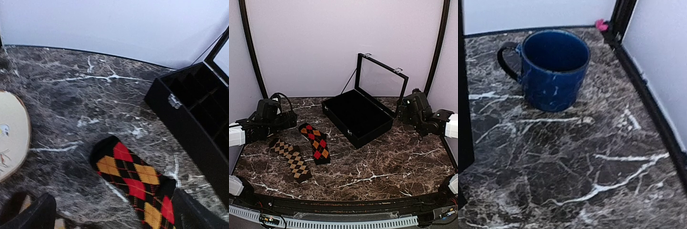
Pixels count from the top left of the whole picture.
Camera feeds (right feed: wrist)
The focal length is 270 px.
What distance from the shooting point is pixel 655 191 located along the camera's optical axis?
13.25 inches

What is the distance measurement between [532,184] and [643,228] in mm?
150

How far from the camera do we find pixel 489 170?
307 millimetres

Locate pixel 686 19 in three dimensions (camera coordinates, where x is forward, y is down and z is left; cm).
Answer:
(40.3, -15.8, -19.2)

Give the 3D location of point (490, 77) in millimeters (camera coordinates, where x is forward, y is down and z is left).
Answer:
(395, -58, 124)

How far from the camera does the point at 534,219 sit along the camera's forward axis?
11.15 inches

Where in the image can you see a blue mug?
[552,68]

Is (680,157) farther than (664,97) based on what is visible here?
No

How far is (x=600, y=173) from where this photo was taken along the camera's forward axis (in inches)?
13.25

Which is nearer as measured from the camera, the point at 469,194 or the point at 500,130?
the point at 469,194

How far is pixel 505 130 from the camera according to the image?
13.59 inches

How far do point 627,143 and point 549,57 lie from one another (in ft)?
0.54

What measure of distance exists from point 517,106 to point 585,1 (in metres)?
0.28

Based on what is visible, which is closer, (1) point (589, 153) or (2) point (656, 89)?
(1) point (589, 153)

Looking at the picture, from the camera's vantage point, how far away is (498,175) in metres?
0.31

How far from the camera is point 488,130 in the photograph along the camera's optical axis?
1.114ft

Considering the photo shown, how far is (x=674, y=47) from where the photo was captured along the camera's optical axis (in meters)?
0.44

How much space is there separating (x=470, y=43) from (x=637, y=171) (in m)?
0.35
